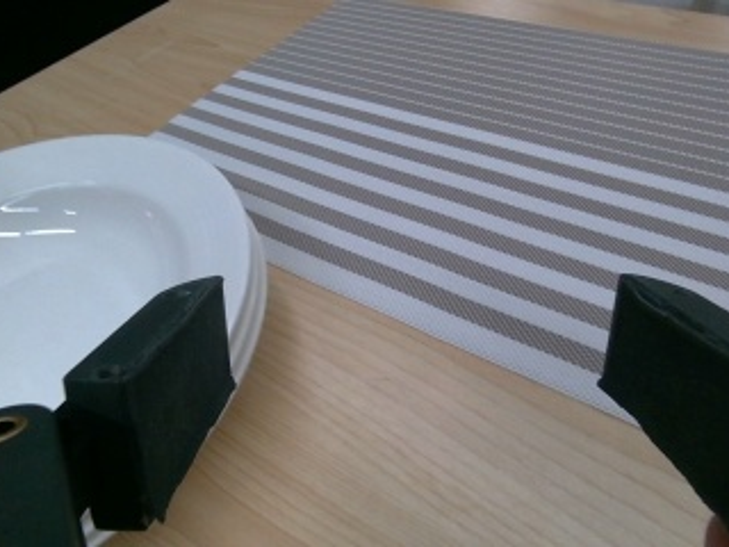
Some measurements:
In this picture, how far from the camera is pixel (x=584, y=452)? about 18.1cm
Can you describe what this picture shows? A gripper's two dark jaws are held over a light wooden table with stacked white plates and a striped placemat.
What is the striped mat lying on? A wooden table
